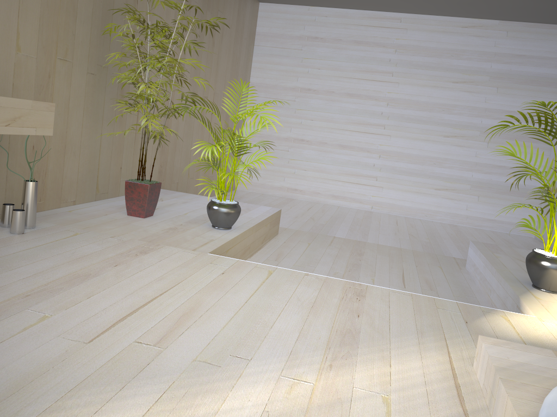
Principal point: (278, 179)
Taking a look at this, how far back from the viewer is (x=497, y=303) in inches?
129

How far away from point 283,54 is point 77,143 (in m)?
4.57

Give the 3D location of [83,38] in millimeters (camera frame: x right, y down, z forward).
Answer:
(-1449, -1052, 3577)

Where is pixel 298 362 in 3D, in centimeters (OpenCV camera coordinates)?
(7, 64, 167)

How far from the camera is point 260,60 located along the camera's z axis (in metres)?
7.70

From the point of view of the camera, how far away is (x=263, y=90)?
7.72 metres

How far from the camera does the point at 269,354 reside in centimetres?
170

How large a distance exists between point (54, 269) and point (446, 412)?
1.79 metres

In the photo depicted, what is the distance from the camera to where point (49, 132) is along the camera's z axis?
2.60 m

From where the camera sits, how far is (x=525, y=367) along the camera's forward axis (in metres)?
1.57

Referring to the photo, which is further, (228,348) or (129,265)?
(129,265)

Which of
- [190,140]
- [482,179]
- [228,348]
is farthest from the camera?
[482,179]

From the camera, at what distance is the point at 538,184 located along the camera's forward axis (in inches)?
273

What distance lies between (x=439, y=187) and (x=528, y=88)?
1856mm

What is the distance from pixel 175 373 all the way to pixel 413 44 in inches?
263

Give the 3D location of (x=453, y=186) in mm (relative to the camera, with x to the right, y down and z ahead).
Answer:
(2611, 102, 7188)

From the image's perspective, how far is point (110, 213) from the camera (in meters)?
3.64

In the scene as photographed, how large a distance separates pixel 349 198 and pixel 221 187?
422 centimetres

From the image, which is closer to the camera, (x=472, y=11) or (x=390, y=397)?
(x=390, y=397)

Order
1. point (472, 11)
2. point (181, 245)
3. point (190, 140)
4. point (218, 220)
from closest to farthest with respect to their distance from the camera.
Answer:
point (181, 245), point (218, 220), point (190, 140), point (472, 11)

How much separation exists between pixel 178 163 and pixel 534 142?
5.02 metres

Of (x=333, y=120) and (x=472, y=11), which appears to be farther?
(x=333, y=120)

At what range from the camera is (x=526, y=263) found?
3.12m
